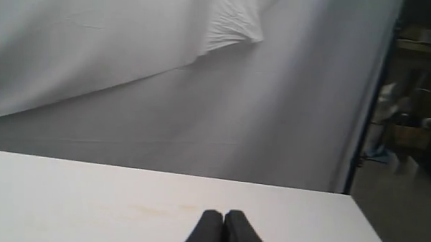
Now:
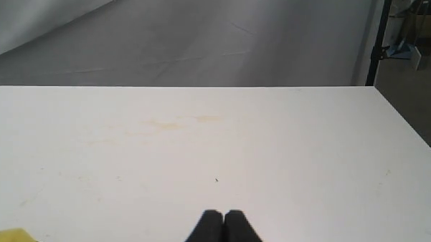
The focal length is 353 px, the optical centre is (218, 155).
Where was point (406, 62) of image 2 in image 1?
[384, 166]
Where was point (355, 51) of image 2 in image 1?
[335, 155]
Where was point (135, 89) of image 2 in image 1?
[128, 171]
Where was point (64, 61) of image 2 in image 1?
[63, 130]
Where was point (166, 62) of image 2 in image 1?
[160, 142]
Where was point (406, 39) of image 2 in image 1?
[385, 145]
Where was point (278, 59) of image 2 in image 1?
[265, 153]
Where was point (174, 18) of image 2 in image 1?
[174, 106]
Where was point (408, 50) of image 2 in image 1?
[386, 155]
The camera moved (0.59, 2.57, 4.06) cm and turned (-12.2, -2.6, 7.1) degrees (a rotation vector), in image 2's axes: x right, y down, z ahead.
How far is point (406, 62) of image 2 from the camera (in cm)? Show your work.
Same point in image 1: (384, 166)
Lens distortion: small
Without the rotation = (384, 166) rotated by (12.2, 2.6, -7.1) degrees = (403, 67)
Disparity in y = 67 - 62 = 5 px, too small to triangulate
Estimated depth ≈ 346.8 cm
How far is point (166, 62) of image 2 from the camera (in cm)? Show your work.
Same point in image 1: (160, 142)
Lens distortion: small
Without the rotation = (160, 142) rotated by (12.2, 2.6, -7.1) degrees = (169, 72)
Disparity in y = 72 - 62 = 10 px
Pixels from centre = 72 - 155 = -83 px
Depth = (focal length · move down - pixels from centre · move ahead) / disparity = (353 · 2.57 - (-83) · 4.06) / 10 = (907.21 - (-336.98)) / 10 = 1244.19 / 10 = 124.4 cm
